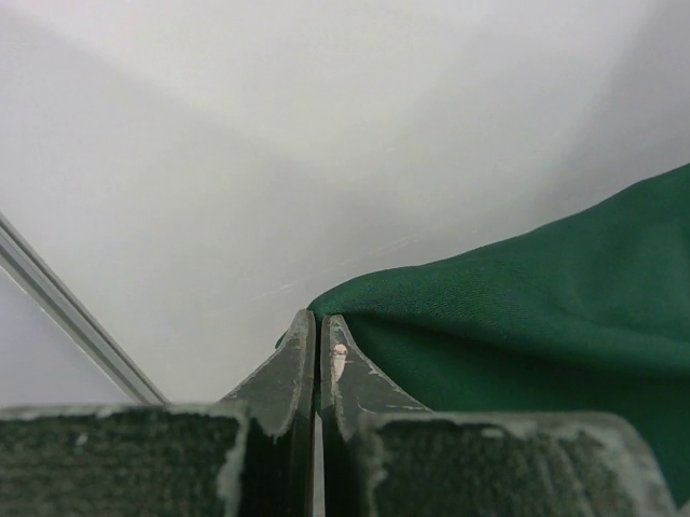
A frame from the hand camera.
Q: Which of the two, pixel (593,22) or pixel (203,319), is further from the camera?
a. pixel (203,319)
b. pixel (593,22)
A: a
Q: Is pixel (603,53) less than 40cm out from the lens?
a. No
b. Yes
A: a
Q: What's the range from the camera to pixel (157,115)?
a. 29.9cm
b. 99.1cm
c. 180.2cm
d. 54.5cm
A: d
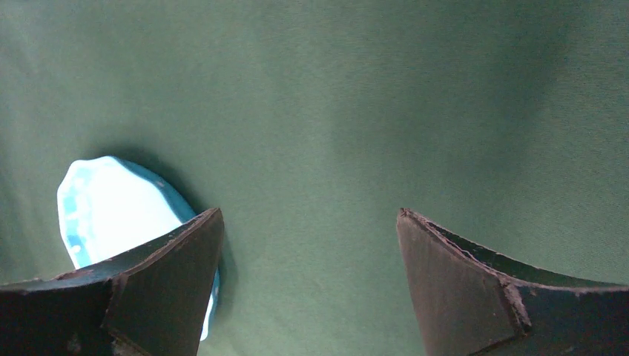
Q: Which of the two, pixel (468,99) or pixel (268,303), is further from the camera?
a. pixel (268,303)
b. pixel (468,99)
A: a
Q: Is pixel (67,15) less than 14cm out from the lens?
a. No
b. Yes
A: a
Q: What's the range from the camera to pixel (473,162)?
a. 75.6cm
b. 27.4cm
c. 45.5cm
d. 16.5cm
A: d
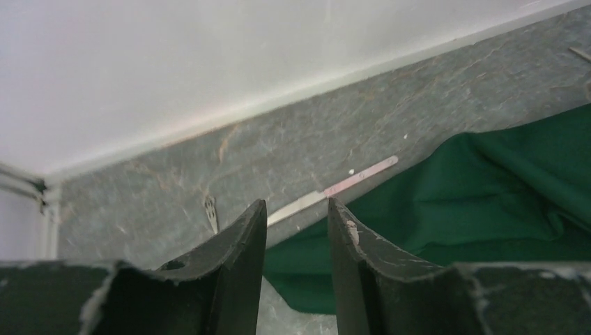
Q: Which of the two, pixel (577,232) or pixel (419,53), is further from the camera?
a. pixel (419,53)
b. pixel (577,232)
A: a
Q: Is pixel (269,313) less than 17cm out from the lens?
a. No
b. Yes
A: a
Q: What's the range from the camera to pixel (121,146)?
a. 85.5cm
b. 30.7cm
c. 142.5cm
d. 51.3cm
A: d
